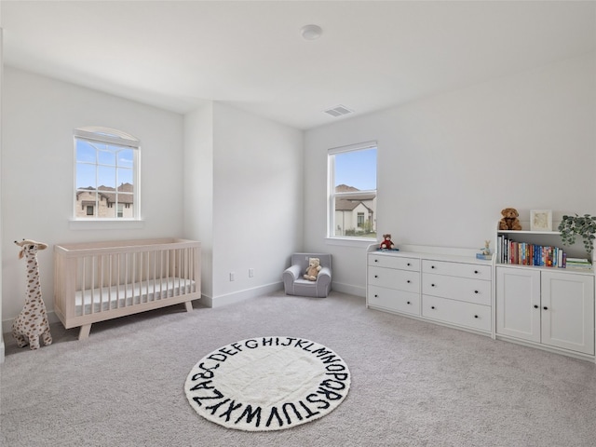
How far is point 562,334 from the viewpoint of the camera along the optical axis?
2357 mm

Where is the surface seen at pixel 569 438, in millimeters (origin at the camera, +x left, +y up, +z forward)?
(-1371, -1084, 1484)

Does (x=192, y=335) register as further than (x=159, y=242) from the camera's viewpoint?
No

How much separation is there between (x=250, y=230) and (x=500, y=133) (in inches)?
121

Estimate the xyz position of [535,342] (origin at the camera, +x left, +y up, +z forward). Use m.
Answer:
(-1.99, -1.00, 2.47)

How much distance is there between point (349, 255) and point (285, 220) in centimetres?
111

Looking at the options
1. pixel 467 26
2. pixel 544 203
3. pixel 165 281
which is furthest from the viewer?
pixel 165 281

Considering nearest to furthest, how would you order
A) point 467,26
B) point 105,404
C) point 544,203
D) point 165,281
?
point 105,404 → point 467,26 → point 544,203 → point 165,281

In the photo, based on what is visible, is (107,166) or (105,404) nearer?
(105,404)

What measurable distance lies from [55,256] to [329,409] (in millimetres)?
3037

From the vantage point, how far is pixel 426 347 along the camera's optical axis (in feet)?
8.21

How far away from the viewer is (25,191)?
2.85m

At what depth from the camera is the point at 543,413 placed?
65.7 inches

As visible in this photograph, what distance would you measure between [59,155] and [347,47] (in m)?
3.04

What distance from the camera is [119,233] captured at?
11.5ft

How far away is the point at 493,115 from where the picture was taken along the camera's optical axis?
9.92ft

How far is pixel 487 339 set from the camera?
2666 millimetres

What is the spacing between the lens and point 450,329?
2.92 metres

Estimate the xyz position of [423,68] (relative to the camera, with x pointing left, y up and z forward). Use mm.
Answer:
(-1175, 1455, 2758)

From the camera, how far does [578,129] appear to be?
259 centimetres

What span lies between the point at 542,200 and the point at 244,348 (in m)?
3.02

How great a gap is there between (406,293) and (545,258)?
1266mm

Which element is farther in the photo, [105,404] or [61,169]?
[61,169]
